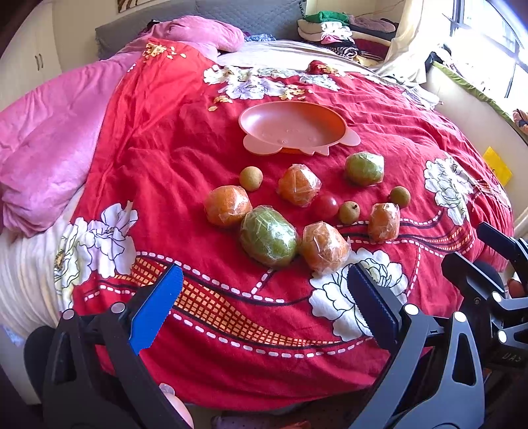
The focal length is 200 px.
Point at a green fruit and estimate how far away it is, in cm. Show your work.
Pixel: (268, 237)
Edges: (243, 220), (295, 254)
Size in pixels = sqrt((295 - 243)^2 + (254 - 220)^2) = 62 px
Actual size ≈ 5.0 cm
Depth = focal length * actual size / size in pixels = 200 * 5.0 / 62 = 16.1 cm
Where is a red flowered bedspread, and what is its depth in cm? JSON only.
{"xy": [250, 335], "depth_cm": 13.2}
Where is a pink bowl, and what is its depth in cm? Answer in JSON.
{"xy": [294, 127], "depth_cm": 29.0}
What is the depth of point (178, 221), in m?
0.179
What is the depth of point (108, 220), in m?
0.190
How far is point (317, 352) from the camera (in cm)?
12.7
